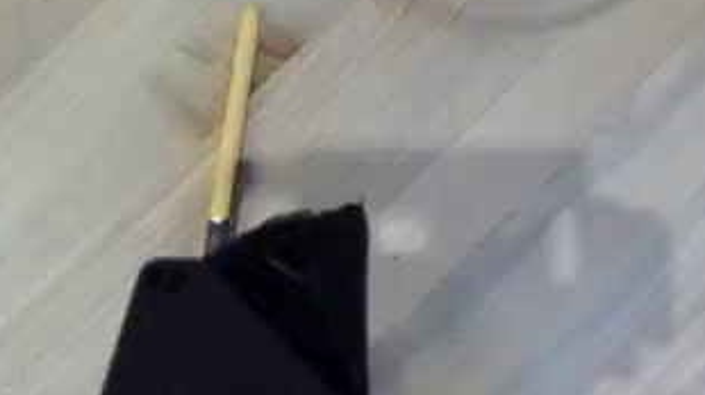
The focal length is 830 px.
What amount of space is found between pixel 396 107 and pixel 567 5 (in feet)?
0.342

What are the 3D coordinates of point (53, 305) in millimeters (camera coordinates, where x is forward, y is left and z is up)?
(433, 154, -55)

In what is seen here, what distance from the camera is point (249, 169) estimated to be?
43.1 centimetres

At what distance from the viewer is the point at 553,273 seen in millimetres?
425

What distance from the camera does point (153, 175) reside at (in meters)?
0.433

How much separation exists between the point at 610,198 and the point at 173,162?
0.745 ft

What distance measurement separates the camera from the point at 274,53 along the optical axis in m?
0.432

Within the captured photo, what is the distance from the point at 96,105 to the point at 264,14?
0.100m

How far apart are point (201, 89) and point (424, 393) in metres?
0.195

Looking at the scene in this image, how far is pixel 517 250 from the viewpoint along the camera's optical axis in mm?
426

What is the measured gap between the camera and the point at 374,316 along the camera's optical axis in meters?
0.425

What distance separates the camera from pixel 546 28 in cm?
42.8

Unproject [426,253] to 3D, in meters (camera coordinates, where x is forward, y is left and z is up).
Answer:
(0.427, -0.038, -0.029)

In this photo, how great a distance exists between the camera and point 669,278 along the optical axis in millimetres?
423
